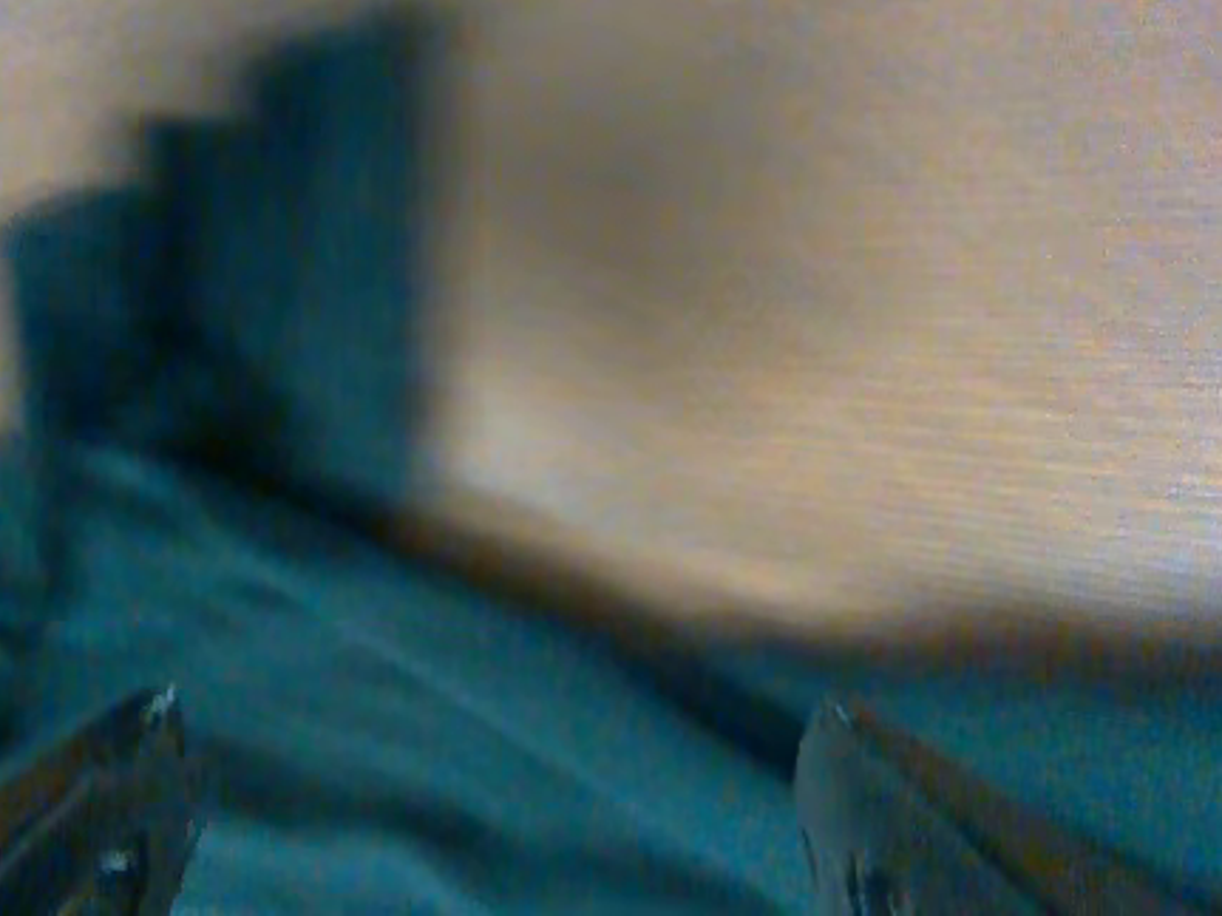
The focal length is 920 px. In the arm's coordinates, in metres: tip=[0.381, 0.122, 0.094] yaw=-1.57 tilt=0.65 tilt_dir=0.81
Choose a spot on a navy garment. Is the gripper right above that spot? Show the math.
Navy garment: pixel (480, 764)
Going straight down, the gripper lands at: (744, 577)
Gap right in the image ≈ -0.059 m
Gap up in the image ≈ -0.048 m
Image right, in the arm's axes = (cos(yaw), sin(yaw)) = (cos(-1.57), sin(-1.57)) = (0.001, -1.000)
Image up, in the arm's axes = (-sin(yaw), cos(yaw)) = (1.000, 0.001)
Move = gap right * image right + gap up * image up = -0.059 * (0.001, -1.000) + (-0.048) * (1.000, 0.001) = (-0.048, 0.059) m
Target = tip + move = (0.381, 0.122) + (-0.048, 0.059) = (0.333, 0.181) m
Distance to move = sqrt((-0.048)^2 + 0.059^2) = 0.076 m
Lined up (within 0.02 m)? 0.076 >= 0.02, so no
